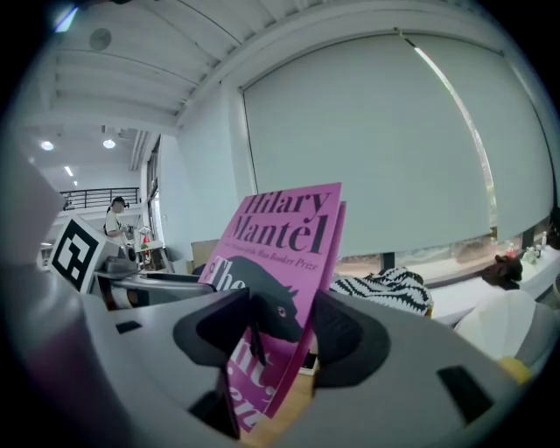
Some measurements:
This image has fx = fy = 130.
<question>I need the actual distance from the book at (290,237) to the spot at (344,255), not the on-screen one.</question>
<answer>Close to 0.819 metres.</answer>
<question>Camera-to-spot at (206,164) range?</question>
<answer>Its depth is about 1.069 metres.</answer>
<question>What depth would a depth sensor at the camera report for the book at (290,237)?</question>
<answer>About 0.111 metres.</answer>
